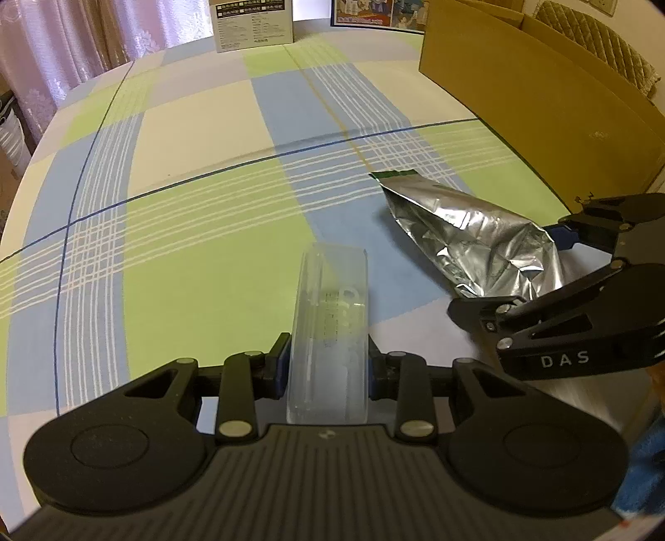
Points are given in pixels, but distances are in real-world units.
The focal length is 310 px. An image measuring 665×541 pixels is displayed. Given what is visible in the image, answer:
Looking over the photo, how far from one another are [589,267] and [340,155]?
0.834 ft

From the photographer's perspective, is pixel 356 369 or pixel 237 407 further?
pixel 356 369

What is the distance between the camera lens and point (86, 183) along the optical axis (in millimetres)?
249

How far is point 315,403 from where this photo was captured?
4.09 inches

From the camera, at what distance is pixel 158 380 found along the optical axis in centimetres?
8.1

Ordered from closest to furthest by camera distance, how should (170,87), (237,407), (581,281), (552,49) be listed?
(237,407)
(581,281)
(552,49)
(170,87)

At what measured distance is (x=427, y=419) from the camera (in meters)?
0.064

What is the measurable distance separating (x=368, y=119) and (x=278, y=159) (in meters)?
0.110

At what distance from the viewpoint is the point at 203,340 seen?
0.578ft

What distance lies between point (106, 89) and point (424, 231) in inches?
22.06

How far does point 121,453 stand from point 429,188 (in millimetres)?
194

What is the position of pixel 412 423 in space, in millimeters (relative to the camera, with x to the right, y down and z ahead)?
(19, 36, 63)

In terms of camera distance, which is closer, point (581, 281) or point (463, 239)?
point (581, 281)

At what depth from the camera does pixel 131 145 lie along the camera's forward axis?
0.278 m

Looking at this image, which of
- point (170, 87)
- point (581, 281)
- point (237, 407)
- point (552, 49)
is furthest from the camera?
point (170, 87)

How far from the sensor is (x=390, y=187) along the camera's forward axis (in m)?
0.186

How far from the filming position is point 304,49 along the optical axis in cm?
40.3

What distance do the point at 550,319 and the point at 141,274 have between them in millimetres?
249

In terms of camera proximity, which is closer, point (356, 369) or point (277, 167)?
point (356, 369)

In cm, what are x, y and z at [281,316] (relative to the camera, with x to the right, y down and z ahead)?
(-2.9, 3.1, 18.6)

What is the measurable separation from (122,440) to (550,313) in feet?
0.515

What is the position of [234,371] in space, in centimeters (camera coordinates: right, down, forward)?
(-2.9, 3.2, 8.9)

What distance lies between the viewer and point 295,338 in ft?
0.380
